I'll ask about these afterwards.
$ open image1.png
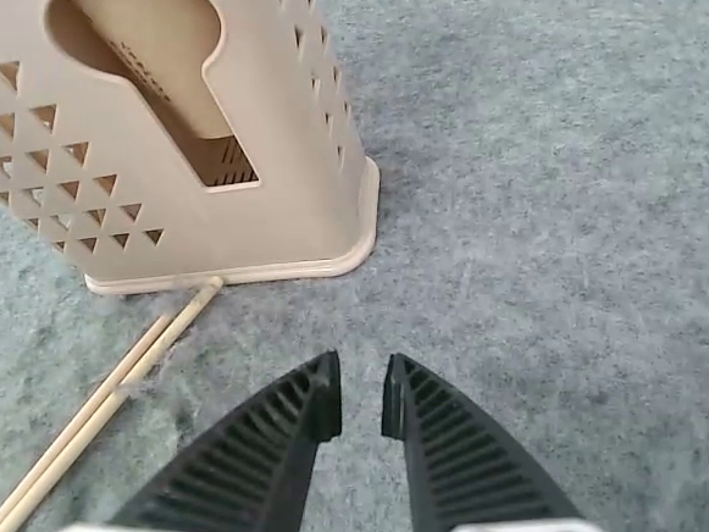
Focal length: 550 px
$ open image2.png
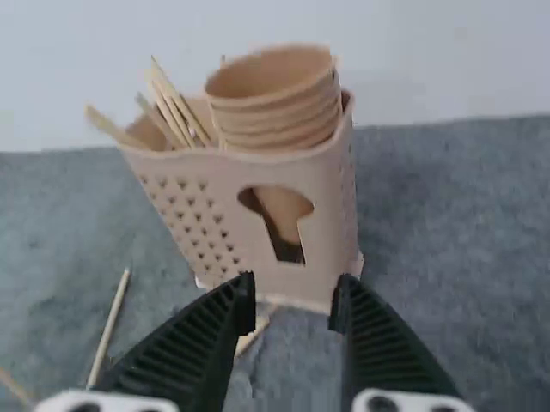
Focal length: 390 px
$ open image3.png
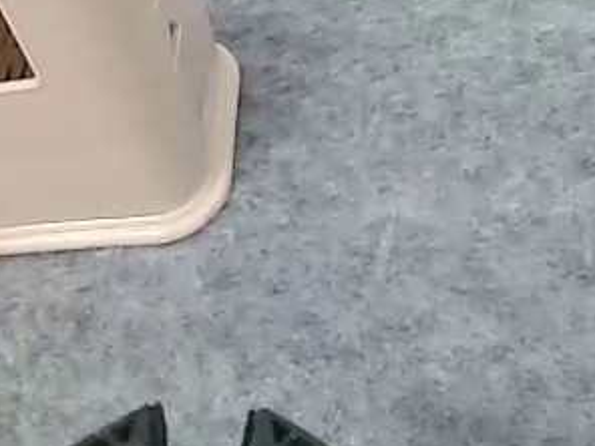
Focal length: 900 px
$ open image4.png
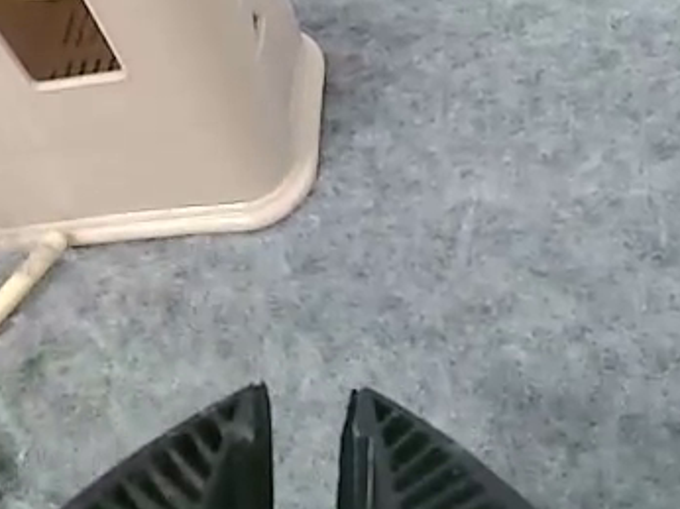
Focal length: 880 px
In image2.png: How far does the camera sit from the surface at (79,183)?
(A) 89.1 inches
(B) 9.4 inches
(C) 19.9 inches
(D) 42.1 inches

C

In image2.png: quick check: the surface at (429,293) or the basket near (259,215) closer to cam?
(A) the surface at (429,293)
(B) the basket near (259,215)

B

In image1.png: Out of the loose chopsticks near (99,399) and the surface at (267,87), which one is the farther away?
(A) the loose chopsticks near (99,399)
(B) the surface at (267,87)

A

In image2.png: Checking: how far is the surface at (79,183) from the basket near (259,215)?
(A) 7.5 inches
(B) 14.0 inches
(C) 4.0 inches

B

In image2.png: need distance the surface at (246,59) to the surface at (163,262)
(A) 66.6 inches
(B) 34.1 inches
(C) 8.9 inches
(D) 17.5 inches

C

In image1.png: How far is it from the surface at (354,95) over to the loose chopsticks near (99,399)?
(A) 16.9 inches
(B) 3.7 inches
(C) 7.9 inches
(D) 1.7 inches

C

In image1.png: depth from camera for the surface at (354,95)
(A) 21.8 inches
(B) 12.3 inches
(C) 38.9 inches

B

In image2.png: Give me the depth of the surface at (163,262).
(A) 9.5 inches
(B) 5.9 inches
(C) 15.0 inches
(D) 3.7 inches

C

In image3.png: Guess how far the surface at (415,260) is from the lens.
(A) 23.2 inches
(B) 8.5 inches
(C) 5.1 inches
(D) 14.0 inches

B

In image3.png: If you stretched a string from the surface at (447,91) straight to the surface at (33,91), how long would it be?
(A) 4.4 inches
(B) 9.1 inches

A

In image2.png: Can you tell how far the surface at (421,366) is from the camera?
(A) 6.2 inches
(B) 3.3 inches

B

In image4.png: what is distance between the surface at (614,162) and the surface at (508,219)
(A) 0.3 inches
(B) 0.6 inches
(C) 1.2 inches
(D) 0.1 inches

C

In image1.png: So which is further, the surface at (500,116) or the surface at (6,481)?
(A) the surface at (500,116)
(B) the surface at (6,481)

A

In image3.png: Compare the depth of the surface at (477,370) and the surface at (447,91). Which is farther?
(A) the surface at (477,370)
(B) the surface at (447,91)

B

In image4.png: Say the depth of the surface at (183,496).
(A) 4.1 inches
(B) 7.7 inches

A

